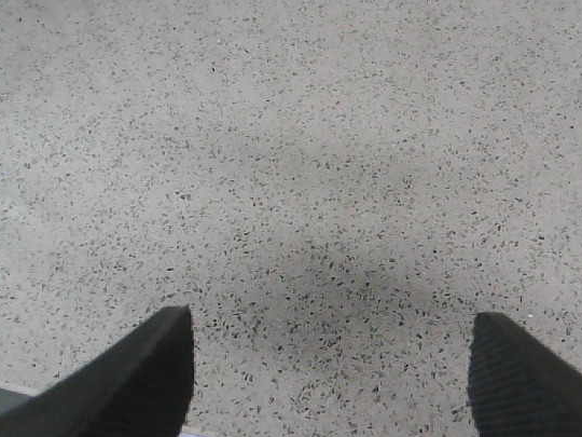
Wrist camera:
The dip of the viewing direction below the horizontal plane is 64 degrees.
